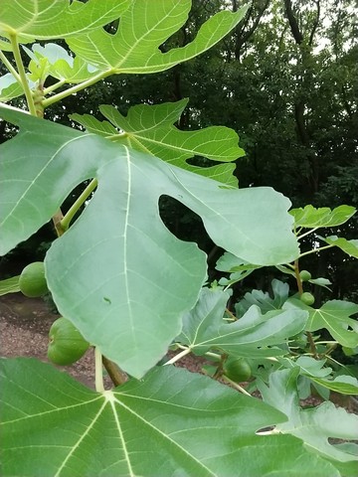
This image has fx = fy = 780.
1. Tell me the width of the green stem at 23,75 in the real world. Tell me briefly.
I'd put it at 5 millimetres.
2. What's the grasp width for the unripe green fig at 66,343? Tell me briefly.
36 millimetres or so.
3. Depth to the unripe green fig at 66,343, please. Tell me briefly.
Maybe 583 millimetres.
